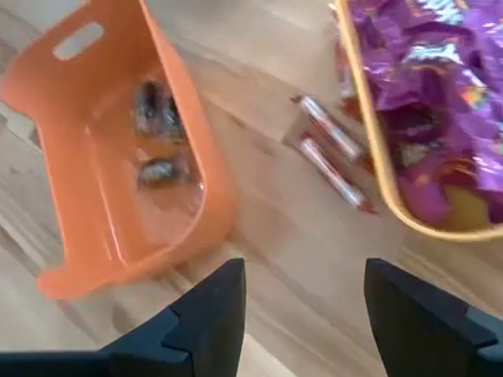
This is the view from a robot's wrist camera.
### Where would the orange bin at [117, 174] land, bottom or top, once the image is given a quarter-turn counterclockwise?
bottom

### To get the yellow bin at [442, 215] more centred, should the arm rotate the camera a bit left?
no

### Which side edge of the image is the yellow bin at [442, 215] close to, left or right?
right

